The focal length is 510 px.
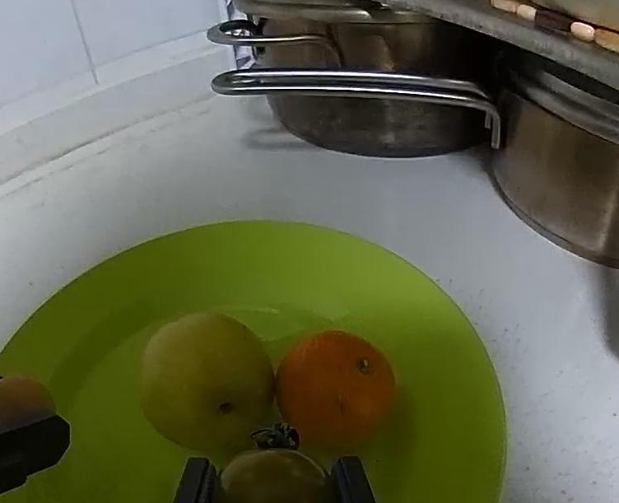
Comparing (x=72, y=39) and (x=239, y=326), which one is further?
(x=72, y=39)

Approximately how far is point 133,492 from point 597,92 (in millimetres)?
266

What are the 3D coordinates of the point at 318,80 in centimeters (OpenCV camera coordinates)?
(0.6, -10.1, 28.8)

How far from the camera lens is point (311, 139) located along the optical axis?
36.4cm

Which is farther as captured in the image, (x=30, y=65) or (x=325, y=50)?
(x=30, y=65)

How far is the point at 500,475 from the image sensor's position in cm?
14.8

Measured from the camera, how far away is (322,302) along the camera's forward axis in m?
0.23

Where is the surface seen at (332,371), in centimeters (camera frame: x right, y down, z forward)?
(0.8, 3.9, 16.2)

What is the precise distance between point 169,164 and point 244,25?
4.58 inches

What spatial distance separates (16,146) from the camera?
1.238 ft

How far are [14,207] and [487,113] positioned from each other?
1.120 ft

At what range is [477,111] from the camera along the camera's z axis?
326 millimetres

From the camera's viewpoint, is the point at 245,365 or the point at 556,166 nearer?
the point at 245,365

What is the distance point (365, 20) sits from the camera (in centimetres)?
27.0

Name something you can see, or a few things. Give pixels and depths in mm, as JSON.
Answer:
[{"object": "lime-green plate", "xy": [479, 427], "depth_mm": 165}, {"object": "yellow-green pear-like fruit", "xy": [207, 383], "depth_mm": 158}, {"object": "orange", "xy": [334, 387], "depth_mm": 159}]

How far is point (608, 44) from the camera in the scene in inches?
6.15

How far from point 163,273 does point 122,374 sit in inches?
2.27

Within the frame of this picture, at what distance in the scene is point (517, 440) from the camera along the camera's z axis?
179 mm
